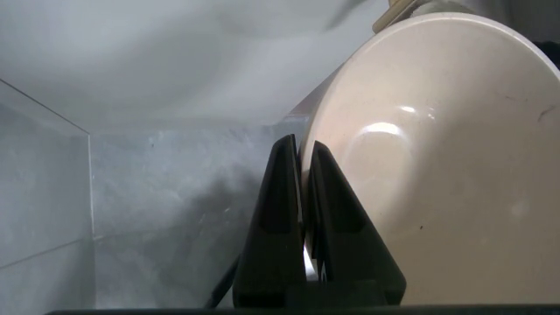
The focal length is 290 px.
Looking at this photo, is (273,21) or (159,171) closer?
(273,21)

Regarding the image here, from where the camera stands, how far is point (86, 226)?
620 mm

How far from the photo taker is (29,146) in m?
0.423

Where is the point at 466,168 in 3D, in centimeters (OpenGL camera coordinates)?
(11.0, -0.4, -16.8)

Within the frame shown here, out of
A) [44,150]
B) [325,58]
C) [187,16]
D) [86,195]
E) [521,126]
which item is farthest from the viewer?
[86,195]

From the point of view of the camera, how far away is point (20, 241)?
15.56 inches

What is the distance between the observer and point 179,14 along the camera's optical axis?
226 mm

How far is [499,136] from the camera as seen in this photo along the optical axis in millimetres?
157

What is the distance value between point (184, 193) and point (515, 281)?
2.193ft

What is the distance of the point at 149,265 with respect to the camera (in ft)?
2.212

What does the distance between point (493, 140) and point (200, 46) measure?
25.0 cm

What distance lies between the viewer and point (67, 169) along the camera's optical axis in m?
0.552

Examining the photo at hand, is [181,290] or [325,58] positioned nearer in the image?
[325,58]

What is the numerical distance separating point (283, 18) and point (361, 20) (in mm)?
81

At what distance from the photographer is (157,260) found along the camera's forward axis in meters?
0.680

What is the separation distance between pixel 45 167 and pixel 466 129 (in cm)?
58.2

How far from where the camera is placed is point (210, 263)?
0.720 meters

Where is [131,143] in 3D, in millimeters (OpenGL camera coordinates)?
(-354, 41, -682)

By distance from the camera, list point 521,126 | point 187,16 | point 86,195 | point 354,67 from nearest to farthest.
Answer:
point 354,67 < point 521,126 < point 187,16 < point 86,195

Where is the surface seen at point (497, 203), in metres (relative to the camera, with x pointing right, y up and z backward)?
(0.122, -0.024, -0.159)

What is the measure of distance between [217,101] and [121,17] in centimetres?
22.6

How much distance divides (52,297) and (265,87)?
0.490 meters

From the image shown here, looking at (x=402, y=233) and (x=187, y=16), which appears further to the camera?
(x=187, y=16)
